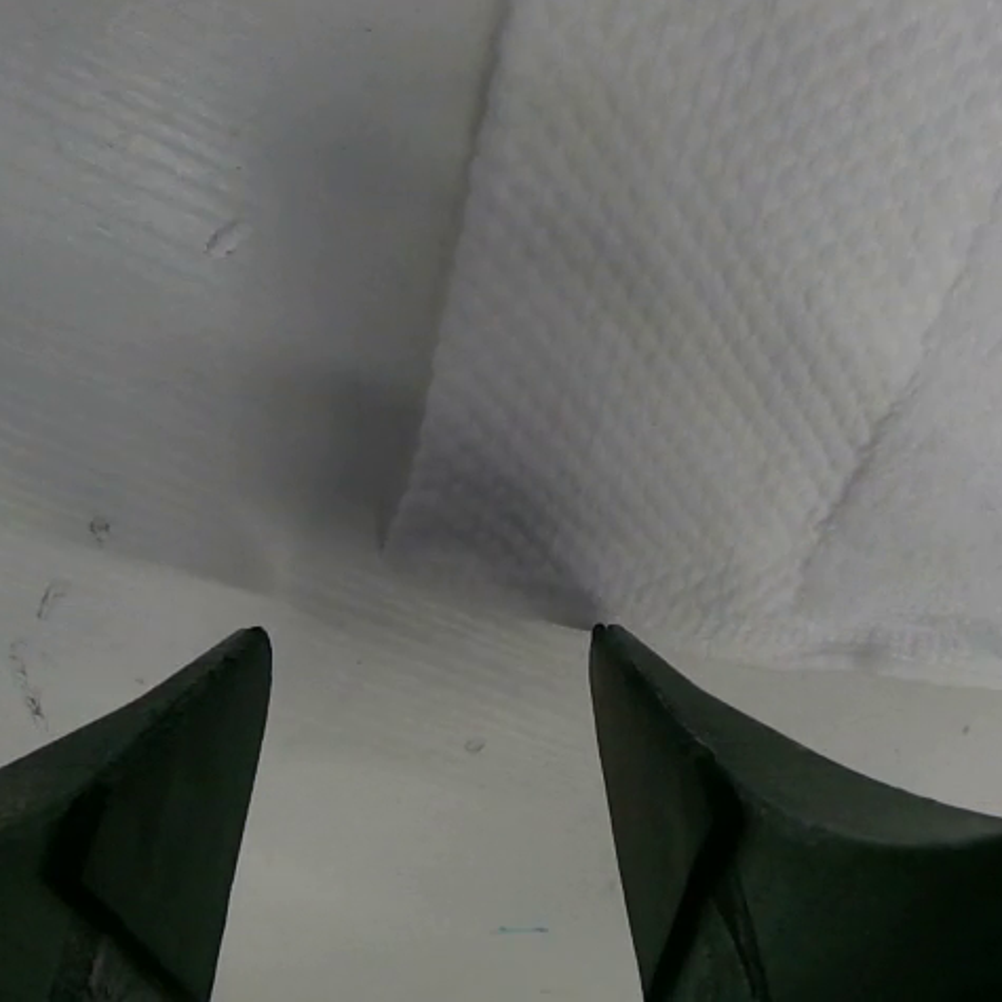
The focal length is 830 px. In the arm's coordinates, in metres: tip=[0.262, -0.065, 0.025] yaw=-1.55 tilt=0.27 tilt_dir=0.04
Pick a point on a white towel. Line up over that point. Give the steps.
White towel: at (781, 399)
Going straight down, the gripper lands at: (435, 589)
Error right in the picture ~ 0.059 m
Error up in the picture ~ 0.042 m
Picture right, in the arm's axes = (cos(yaw), sin(yaw)) = (cos(-1.55), sin(-1.55)) = (0.021, -1.000)
Picture up, in the arm's axes = (-sin(yaw), cos(yaw)) = (1.000, 0.021)
Move = error right * picture right + error up * picture up = 0.059 * (0.021, -1.000) + 0.042 * (1.000, 0.021) = (0.043, -0.058) m
Target = tip + move = (0.262, -0.065) + (0.043, -0.058) = (0.305, -0.123) m
Distance to move = sqrt(0.043**2 + (-0.058)**2) = 0.072 m
Lined up before moving (within 0.02 m)? 0.072 >= 0.02, so no
